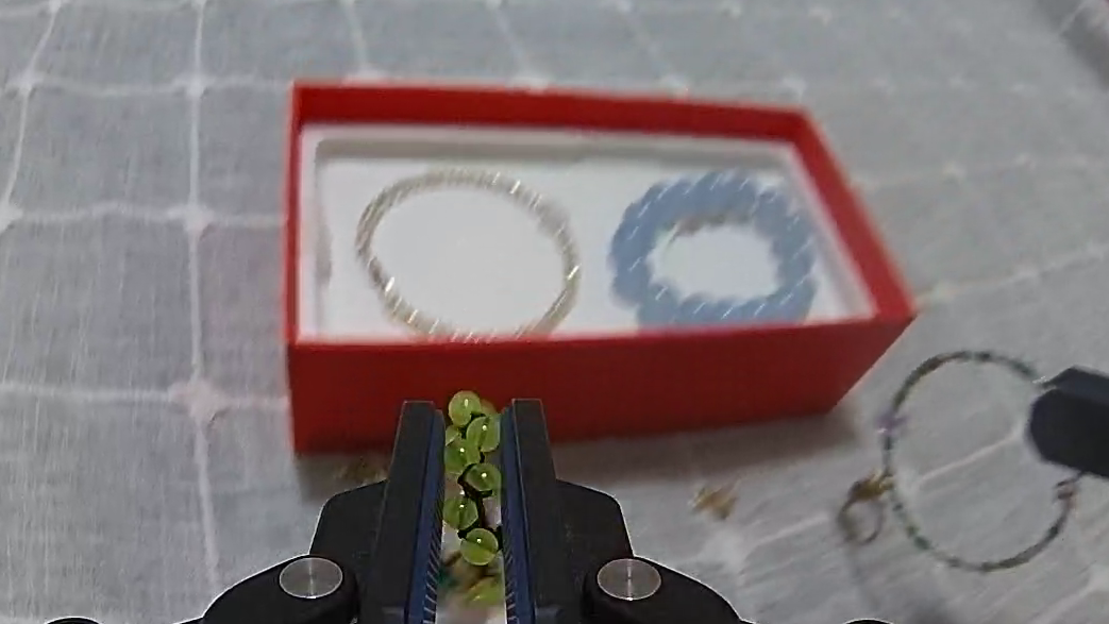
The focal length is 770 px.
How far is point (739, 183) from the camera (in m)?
0.24
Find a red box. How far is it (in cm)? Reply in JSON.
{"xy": [648, 380], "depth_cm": 20.1}
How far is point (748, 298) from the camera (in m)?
0.21
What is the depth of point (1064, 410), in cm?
14.5
